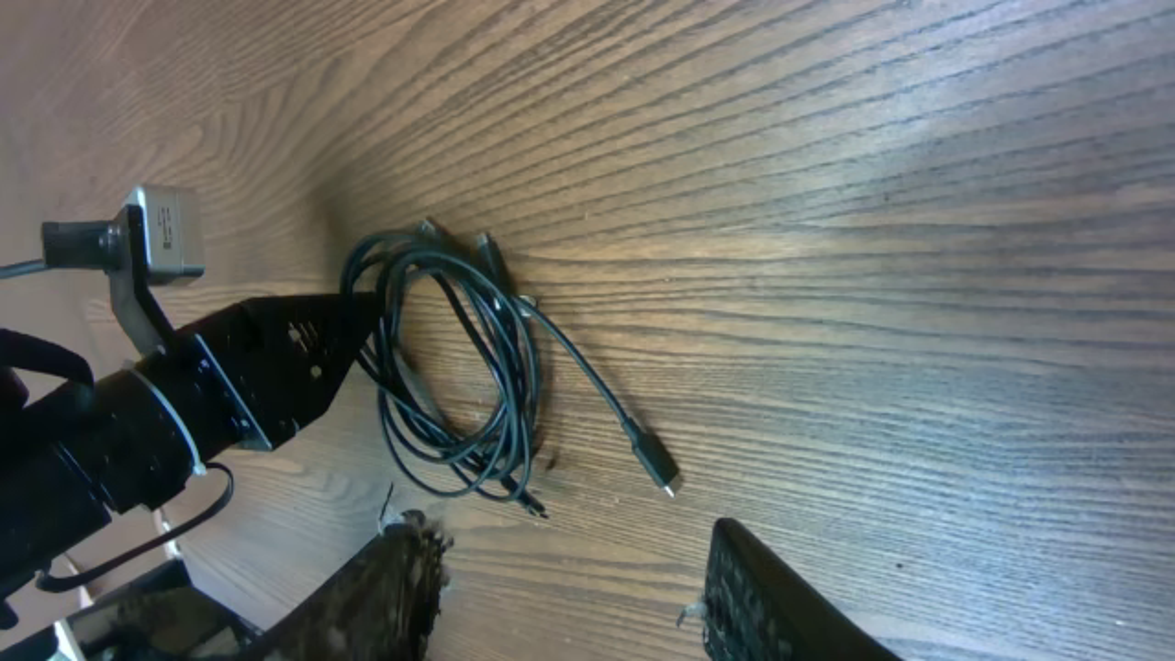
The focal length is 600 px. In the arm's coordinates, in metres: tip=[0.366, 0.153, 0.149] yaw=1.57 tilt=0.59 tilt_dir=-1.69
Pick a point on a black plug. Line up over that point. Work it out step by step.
Black plug: at (650, 450)
Spot straight below the gripper: (823, 295)
Gap right in the picture ≈ -0.065 m
Gap up in the picture ≈ -0.087 m
Picture right, in the arm's axes = (cos(yaw), sin(yaw)) = (cos(1.57), sin(1.57)) = (0.001, 1.000)
Picture up, in the arm's axes = (-sin(yaw), cos(yaw)) = (-1.000, 0.001)
Move = gap right × picture right + gap up × picture up = -0.065 × (0.001, 1.000) + (-0.087) × (-1.000, 0.001) = (0.087, -0.065) m
Goal = tip + move = (0.366, 0.153) + (0.087, -0.065) = (0.453, 0.088) m
Length of the move = √(0.087² + (-0.065)²) = 0.109 m
Already lined up (within 0.02 m)? 0.109 ≥ 0.02, so no
